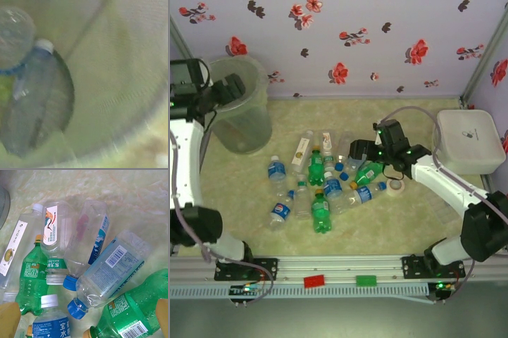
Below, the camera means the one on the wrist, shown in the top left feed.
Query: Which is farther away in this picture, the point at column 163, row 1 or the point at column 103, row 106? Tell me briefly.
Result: The point at column 103, row 106, by depth.
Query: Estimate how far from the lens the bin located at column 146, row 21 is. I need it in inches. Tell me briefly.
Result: The depth is 10.3in.
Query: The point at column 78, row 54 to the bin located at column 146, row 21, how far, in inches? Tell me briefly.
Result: Looks like 6.8in.
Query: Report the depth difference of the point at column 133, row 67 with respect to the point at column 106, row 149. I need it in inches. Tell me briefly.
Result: My estimate is 4.0in.
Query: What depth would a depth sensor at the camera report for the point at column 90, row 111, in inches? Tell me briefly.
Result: Roughly 13.5in.
